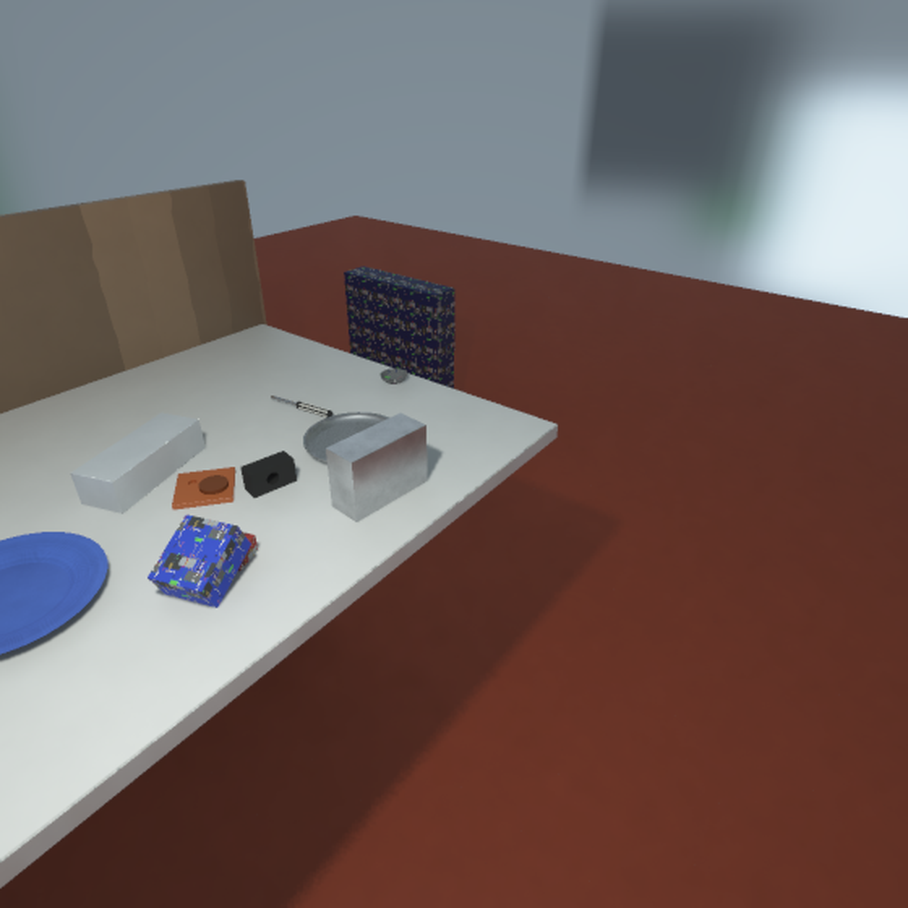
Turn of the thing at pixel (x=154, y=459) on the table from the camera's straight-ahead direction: 17°
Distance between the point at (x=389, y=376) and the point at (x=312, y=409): 20.1cm
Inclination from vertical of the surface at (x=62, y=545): 76°
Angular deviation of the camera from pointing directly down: 58°
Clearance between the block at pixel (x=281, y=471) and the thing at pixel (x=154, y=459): 12.8cm
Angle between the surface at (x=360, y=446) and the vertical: 89°
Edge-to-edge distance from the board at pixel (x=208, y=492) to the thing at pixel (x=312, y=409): 20.3cm
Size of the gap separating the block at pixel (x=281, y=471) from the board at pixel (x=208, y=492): 1.5cm
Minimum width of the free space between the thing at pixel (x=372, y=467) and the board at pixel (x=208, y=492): 14.5cm
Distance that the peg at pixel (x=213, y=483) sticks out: 0.6cm
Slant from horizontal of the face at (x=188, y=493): 1°
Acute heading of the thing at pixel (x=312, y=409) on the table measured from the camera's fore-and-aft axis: 61°
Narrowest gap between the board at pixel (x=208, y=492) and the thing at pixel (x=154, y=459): 1.6cm
